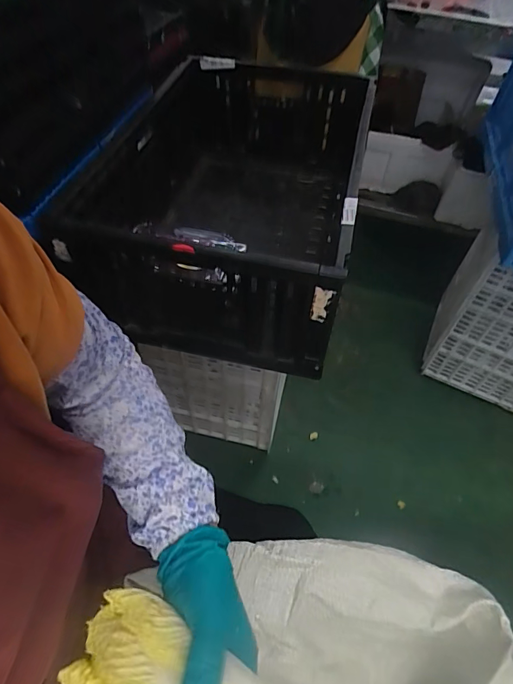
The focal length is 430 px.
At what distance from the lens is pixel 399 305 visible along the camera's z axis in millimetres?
1752

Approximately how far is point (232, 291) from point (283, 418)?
0.83 metres

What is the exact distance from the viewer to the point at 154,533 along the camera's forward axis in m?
0.36

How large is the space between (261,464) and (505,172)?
102.0cm

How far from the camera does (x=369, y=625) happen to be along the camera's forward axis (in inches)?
19.93

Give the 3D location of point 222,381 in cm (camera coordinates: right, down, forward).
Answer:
(-8.2, 9.5, 101.4)

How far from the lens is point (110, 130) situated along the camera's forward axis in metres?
0.68

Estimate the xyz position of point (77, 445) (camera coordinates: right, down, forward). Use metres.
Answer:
(-0.120, 0.070, 0.288)

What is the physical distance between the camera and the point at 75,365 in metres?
0.34

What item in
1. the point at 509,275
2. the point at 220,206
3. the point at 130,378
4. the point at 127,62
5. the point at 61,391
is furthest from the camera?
the point at 509,275

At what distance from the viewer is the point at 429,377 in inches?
57.54

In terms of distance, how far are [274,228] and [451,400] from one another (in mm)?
880

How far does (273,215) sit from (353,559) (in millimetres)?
715

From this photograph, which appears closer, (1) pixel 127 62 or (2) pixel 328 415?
(1) pixel 127 62

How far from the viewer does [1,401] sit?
0.23 meters

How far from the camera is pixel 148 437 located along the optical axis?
384 mm

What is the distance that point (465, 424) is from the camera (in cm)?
135.2

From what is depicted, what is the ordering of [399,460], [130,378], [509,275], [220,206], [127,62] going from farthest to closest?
1. [399,460]
2. [509,275]
3. [220,206]
4. [127,62]
5. [130,378]

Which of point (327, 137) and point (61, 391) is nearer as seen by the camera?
point (61, 391)

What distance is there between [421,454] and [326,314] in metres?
0.92

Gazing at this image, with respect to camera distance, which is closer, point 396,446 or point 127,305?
point 127,305

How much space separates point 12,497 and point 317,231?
0.81 meters

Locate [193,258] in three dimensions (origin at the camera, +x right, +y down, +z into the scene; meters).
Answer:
(-0.079, -0.105, 0.539)
